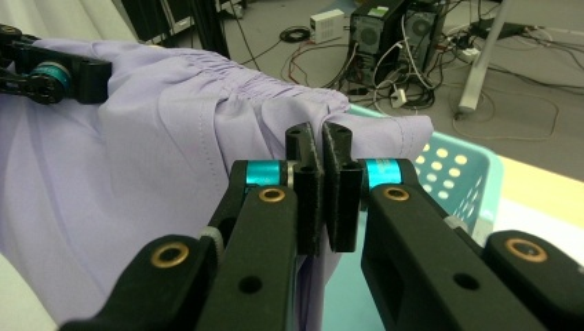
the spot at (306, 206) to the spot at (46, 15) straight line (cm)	180.4
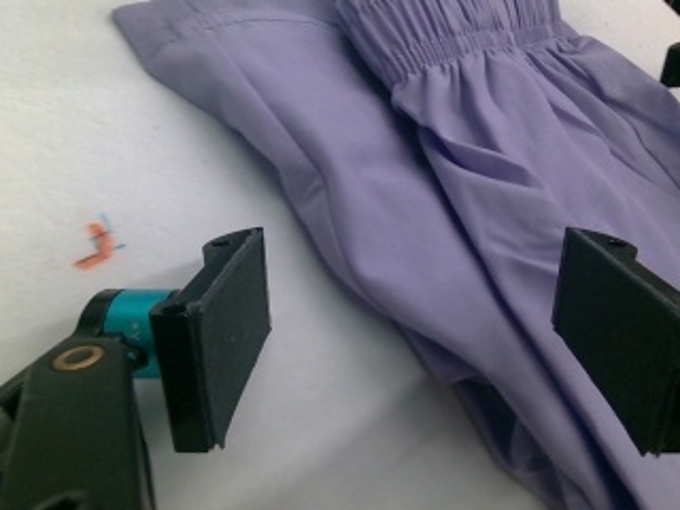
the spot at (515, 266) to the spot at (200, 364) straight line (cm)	8.1
